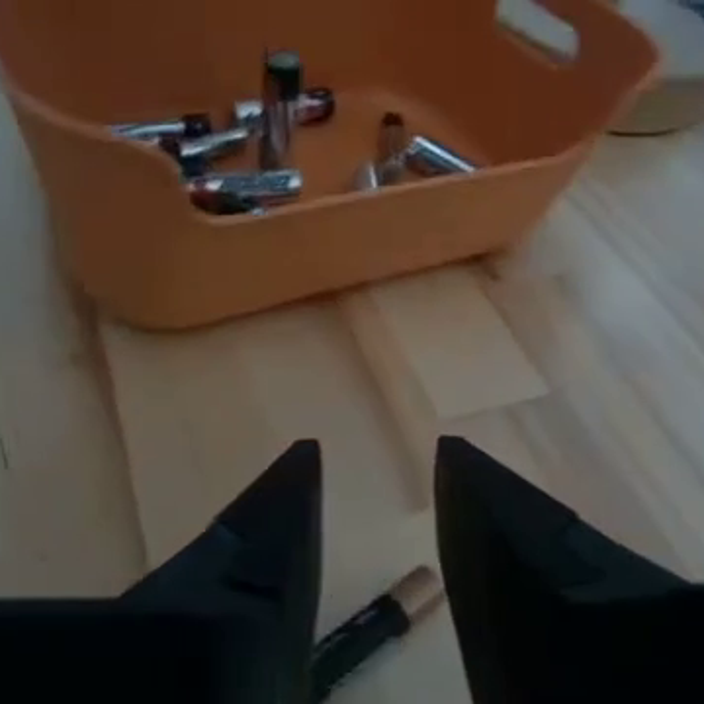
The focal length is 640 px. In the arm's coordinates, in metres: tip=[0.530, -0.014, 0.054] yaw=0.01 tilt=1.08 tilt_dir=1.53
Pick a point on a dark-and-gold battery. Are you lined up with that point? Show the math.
Dark-and-gold battery: at (372, 620)
Where the gripper would land, going straight down: (321, 599)
Gap right in the picture ≈ 0.011 m
Gap up in the picture ≈ -0.007 m
Picture right, in the arm's axes = (cos(yaw), sin(yaw)) = (cos(0.01), sin(0.01)) = (1.000, 0.010)
Picture up, in the arm's axes = (-sin(yaw), cos(yaw)) = (-0.010, 1.000)
Move = gap right × picture right + gap up × picture up = 0.011 × (1.000, 0.010) + (-0.007) × (-0.010, 1.000) = (0.011, -0.007) m
Goal = tip + move = (0.530, -0.014) + (0.011, -0.007) = (0.541, -0.021) m
Distance to move = √(0.011² + (-0.007)²) = 0.013 m
Lined up (within 0.02 m)? 0.013 < 0.02, so yes
